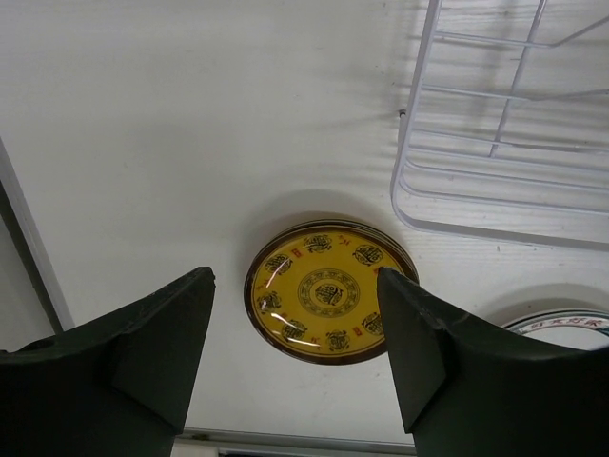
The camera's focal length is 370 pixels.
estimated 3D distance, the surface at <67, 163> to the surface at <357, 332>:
29 centimeters
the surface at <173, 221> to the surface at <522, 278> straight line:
31 centimeters
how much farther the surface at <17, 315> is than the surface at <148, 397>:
34 centimeters
